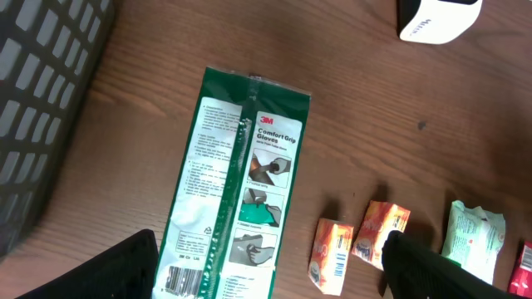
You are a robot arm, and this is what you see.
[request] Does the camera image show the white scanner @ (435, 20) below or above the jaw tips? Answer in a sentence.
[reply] The white scanner @ (435, 20) appears above the jaw tips in the camera image.
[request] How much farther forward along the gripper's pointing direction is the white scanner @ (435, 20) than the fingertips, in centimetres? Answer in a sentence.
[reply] Measured along the approach axis, the fingertips are short of the white scanner @ (435, 20) by 32.3 centimetres.
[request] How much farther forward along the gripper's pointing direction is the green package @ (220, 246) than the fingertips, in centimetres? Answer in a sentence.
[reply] Measured along the approach axis, the fingertips are short of the green package @ (220, 246) by 15.7 centimetres.
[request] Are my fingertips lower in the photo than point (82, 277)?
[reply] No.
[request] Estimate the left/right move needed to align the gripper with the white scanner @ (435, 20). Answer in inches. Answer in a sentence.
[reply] Relative to the jaws, the side-to-side position of the white scanner @ (435, 20) is 8.7 inches right.
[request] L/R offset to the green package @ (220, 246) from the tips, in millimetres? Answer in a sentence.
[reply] The lateral shift required before the jaws line up with the green package @ (220, 246) is 53 millimetres left.
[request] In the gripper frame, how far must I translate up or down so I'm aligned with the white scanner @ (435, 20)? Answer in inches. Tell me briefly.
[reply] The gripper should go 2.8 inches up.
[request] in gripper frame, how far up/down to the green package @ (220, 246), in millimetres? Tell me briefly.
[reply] The gripper should go 162 millimetres down.
